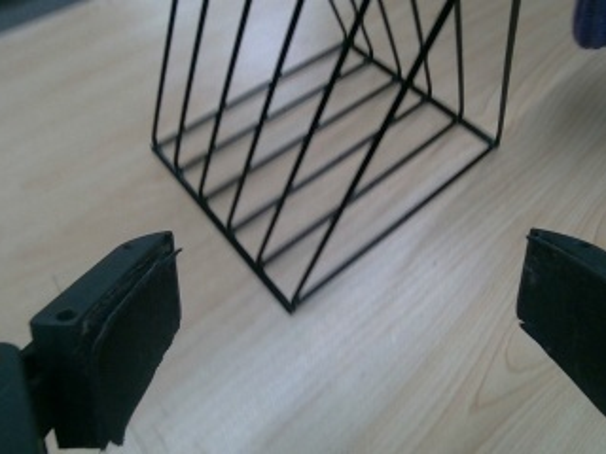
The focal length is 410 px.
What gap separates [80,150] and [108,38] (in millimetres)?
133

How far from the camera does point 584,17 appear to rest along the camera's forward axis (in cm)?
23.6

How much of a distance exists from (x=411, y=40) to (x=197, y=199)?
0.24 m

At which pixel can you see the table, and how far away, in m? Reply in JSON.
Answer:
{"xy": [17, 161], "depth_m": 0.288}

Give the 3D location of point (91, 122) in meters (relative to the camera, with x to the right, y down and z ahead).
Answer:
(-0.159, -0.079, 0.309)

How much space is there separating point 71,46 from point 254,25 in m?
0.16

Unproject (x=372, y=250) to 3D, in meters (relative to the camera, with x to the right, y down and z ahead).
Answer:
(0.042, 0.014, 0.250)

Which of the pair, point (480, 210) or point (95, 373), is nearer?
point (95, 373)

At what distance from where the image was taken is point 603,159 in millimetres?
286

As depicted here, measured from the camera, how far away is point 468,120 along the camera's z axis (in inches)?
12.06

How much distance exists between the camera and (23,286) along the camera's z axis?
0.24 metres

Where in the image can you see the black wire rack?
[330, 142]

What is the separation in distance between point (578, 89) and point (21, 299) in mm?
420

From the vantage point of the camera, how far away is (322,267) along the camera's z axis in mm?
245

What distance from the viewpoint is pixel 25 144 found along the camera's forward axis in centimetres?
29.7

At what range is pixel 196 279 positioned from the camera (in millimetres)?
243

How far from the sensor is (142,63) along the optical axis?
344mm

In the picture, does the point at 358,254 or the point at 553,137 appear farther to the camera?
the point at 553,137

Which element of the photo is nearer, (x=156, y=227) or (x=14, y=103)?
(x=156, y=227)
